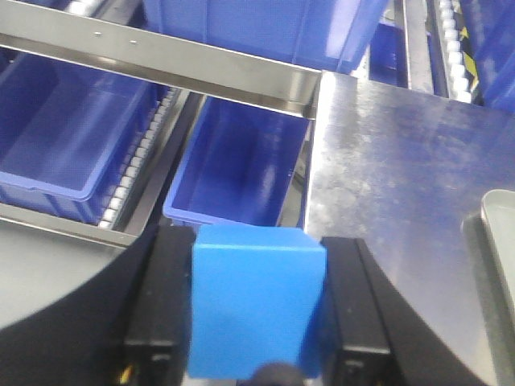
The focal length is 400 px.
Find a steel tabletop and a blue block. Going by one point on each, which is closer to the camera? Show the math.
Steel tabletop: pixel (394, 161), depth: about 43.4 cm
Blue block: pixel (256, 301), depth: about 9.9 cm
Comparison: 9.9 < 43.4
Answer: blue block
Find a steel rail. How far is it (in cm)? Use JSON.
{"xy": [162, 56], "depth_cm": 53.7}
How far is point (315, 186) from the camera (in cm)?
39.4
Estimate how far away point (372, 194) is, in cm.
40.0
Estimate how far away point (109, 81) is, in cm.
117.9
